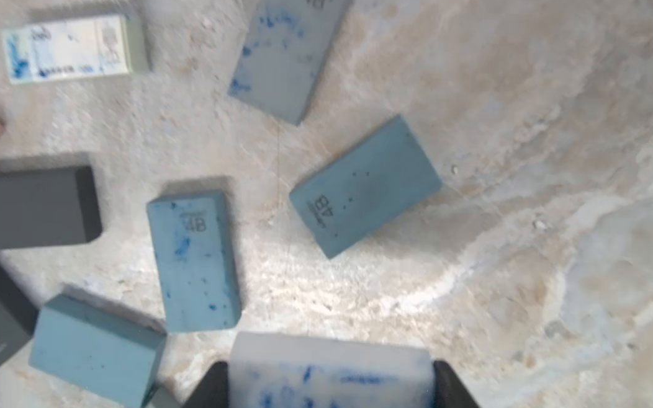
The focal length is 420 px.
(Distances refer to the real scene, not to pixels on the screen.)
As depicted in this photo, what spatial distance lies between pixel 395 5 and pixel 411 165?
4.8 centimetres

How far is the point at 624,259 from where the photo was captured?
0.465ft

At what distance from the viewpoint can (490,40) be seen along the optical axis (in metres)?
0.127

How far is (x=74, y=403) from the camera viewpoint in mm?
177

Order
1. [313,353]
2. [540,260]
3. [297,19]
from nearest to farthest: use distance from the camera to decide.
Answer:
[313,353], [297,19], [540,260]

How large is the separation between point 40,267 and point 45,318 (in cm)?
1.8

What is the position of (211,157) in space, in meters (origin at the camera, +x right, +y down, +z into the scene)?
(-0.040, -0.016, 0.146)

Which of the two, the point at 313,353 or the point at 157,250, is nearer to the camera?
the point at 313,353

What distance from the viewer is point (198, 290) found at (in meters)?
0.148

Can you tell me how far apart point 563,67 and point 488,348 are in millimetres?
93

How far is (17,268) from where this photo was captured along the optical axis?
0.164 m

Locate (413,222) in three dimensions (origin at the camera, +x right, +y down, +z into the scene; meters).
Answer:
(0.030, 0.005, 0.145)

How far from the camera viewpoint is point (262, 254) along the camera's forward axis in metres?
0.154

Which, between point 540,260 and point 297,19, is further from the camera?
point 540,260

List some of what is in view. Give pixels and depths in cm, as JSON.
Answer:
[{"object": "white eraser", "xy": [333, 405], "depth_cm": 9.0}]

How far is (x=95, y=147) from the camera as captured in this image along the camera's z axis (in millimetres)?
149

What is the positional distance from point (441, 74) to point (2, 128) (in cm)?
15.4

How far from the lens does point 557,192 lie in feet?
0.452
